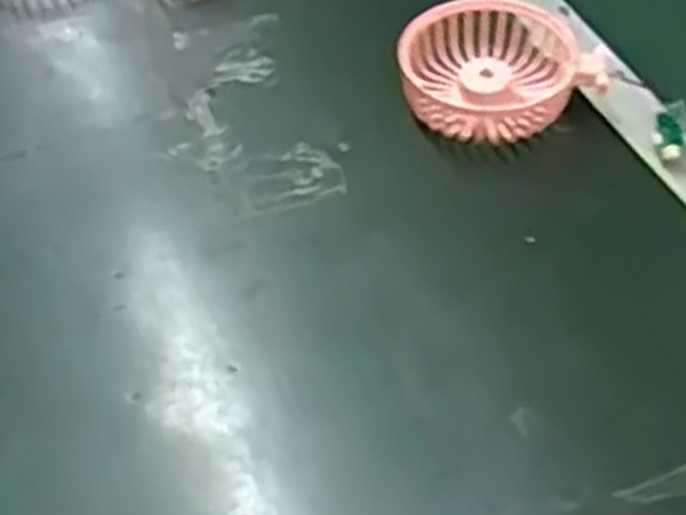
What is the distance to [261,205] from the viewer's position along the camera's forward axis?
1.599 ft

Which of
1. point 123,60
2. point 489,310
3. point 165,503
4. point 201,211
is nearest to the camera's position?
point 165,503

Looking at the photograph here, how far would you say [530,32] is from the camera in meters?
0.527

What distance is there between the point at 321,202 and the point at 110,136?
0.413 ft

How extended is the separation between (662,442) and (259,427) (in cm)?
16.3

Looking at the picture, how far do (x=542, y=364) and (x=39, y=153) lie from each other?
278 millimetres

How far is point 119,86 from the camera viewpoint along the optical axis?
549 millimetres

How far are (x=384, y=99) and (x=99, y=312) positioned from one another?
193mm

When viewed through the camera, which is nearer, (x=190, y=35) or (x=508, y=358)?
(x=508, y=358)

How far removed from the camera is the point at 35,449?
41.2 centimetres

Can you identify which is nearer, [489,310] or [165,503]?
[165,503]

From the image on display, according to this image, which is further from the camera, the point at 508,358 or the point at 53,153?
the point at 53,153

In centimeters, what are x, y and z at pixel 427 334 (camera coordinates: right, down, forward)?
(3.7, 3.4, 43.2)

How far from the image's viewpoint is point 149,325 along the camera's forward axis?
1.469 feet

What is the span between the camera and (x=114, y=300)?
45.9 cm

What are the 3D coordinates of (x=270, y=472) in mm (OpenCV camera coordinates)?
(-30, 87, 402)

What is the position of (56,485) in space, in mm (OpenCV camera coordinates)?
(-116, 92, 401)

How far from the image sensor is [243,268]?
46.5cm

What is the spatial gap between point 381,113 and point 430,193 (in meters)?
0.062

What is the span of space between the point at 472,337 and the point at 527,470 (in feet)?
0.211

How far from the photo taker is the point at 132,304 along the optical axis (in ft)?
1.497

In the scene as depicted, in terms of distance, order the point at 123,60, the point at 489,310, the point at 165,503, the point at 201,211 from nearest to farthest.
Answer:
the point at 165,503 → the point at 489,310 → the point at 201,211 → the point at 123,60

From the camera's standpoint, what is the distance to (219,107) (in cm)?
54.2
